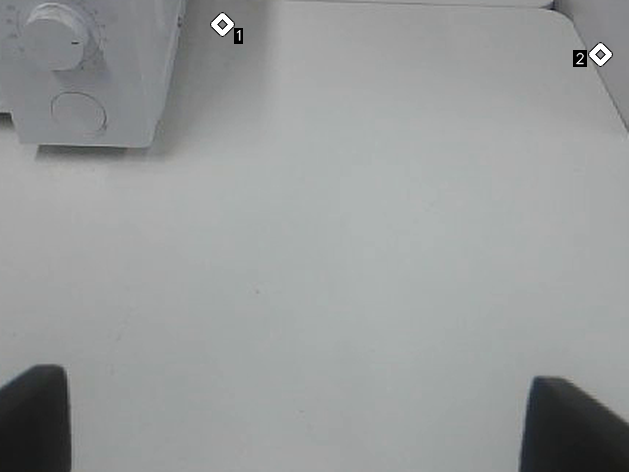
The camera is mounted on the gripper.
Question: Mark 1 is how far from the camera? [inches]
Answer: About 25.9 in.

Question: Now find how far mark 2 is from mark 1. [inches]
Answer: Best guess: 13.1 in.

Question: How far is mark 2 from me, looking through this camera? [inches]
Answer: 25.1 in, roughly.

